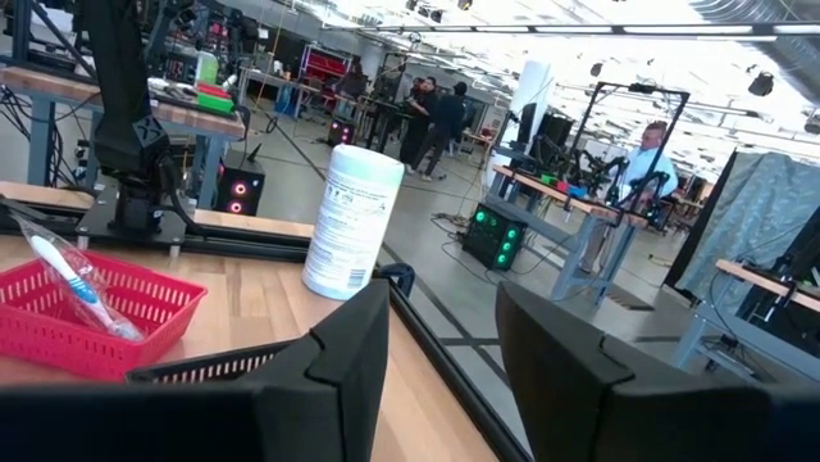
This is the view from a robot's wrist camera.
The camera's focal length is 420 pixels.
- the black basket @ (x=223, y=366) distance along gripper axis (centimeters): 19.7
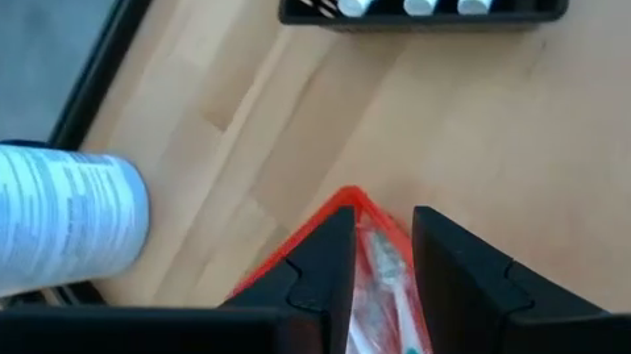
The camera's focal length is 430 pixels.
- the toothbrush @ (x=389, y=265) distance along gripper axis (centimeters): 8.7
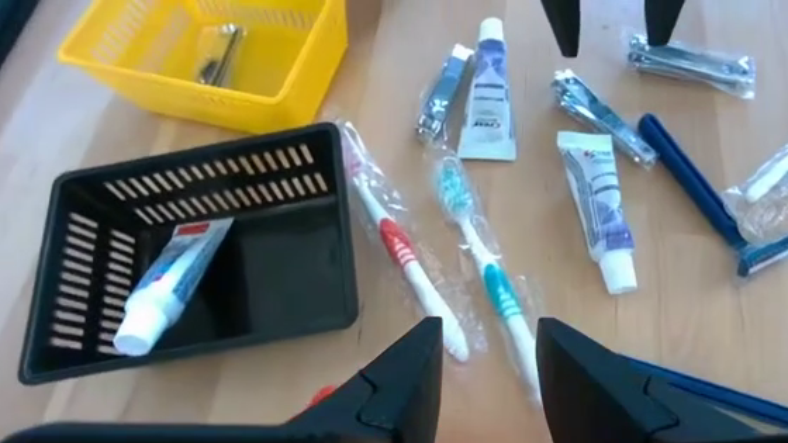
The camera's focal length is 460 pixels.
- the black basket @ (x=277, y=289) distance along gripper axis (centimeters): 14.7
